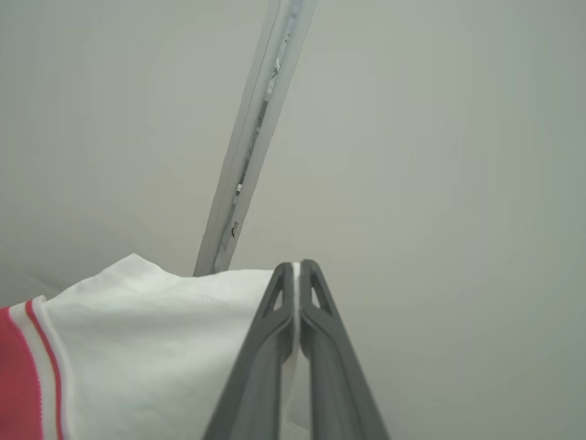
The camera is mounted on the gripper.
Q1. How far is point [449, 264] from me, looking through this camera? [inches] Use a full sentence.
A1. Along the camera's viewing axis, point [449, 264] is 19.5 inches out.

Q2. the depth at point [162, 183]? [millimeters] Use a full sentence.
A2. Point [162, 183] is at a depth of 631 millimeters.

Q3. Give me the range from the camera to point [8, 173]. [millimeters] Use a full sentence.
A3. In this image, the depth of point [8, 173] is roughly 756 millimeters.

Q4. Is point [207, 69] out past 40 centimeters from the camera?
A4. Yes

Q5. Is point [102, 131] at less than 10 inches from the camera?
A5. No

